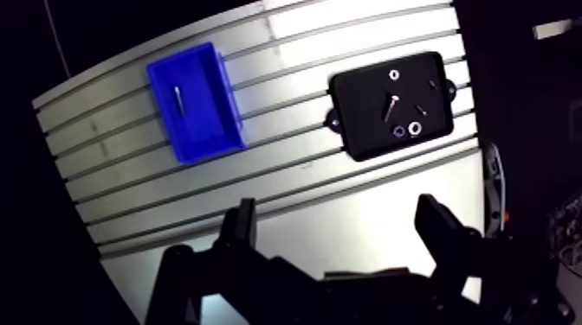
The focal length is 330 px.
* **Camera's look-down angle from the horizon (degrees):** 73
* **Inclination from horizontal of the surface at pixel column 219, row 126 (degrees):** 1
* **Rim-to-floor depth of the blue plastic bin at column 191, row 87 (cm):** 7.3
